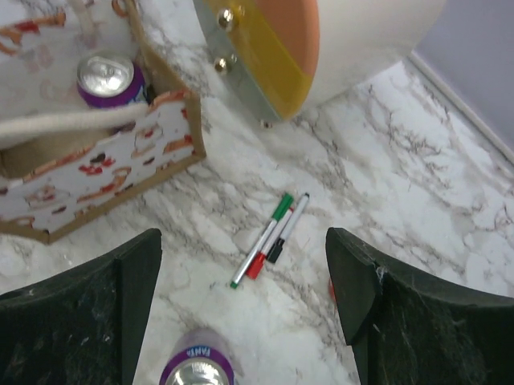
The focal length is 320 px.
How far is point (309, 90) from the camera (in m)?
0.287
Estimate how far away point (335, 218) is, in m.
0.432
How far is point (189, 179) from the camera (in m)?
0.414
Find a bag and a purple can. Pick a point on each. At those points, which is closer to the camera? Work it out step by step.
Bag: at (68, 168), depth ≈ 26.2 cm
Purple can: at (109, 79), depth ≈ 30.7 cm
Comparison: 26.2 < 30.7
Answer: bag
